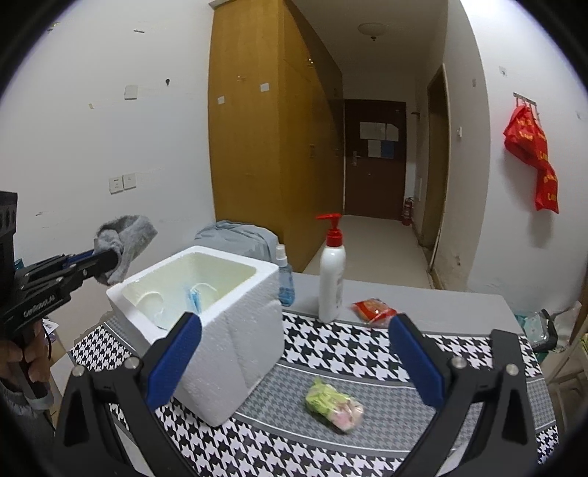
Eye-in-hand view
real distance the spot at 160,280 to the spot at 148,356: 26.2 cm
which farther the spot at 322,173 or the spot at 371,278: the spot at 322,173
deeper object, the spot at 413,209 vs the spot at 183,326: the spot at 413,209
